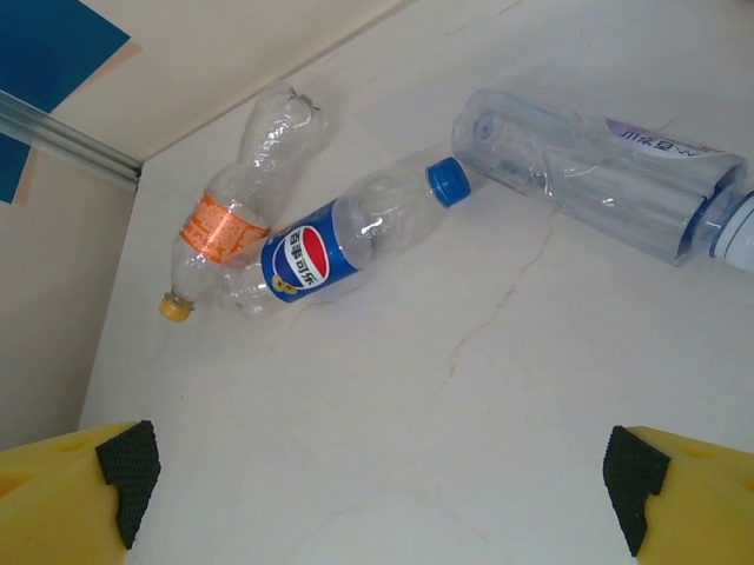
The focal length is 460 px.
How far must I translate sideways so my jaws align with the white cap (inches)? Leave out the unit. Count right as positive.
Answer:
6.0
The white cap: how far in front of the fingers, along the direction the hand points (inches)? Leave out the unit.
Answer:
4.6
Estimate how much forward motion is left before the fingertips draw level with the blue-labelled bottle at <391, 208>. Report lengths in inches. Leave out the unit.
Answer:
10.1
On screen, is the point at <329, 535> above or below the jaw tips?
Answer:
below
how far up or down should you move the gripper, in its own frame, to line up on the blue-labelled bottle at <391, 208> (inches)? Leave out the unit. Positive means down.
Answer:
1.2
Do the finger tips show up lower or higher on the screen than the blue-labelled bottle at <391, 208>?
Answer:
lower
